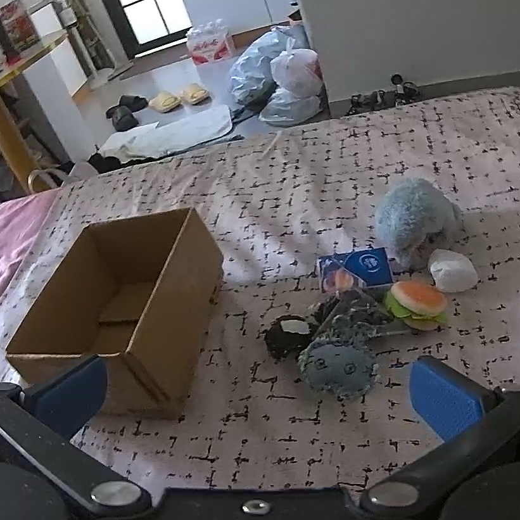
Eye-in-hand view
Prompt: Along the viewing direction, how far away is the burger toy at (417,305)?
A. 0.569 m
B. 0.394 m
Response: B.

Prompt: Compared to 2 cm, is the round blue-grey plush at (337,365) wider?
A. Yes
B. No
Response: A.

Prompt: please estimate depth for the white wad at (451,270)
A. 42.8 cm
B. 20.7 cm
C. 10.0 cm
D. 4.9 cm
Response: A.

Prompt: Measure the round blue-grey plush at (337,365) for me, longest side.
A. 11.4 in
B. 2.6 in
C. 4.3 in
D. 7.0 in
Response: B.

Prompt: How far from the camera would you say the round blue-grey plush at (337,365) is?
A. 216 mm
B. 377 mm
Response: B.

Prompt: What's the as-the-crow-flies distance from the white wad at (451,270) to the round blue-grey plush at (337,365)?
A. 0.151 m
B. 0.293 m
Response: A.

